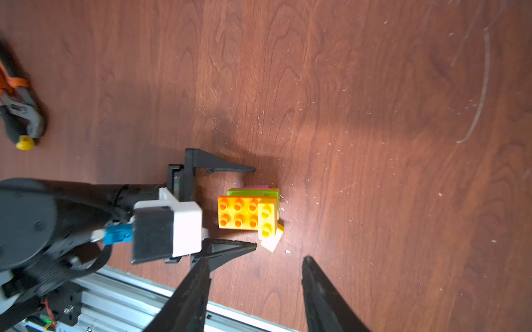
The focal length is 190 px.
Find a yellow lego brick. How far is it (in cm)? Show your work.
Position in the image: (266, 212)
Edge pixels: (267, 197), (268, 237)
Size in the image = sqrt((268 - 267)**2 + (237 - 197)**2) = 40 px
Actual size ~ 4.2 cm
Depth = focal length * actual size / size in the image = 190 * 4.2 / 40 = 19.9 cm
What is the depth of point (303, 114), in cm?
24.4
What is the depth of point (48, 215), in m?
0.147
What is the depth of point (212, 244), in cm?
23.4
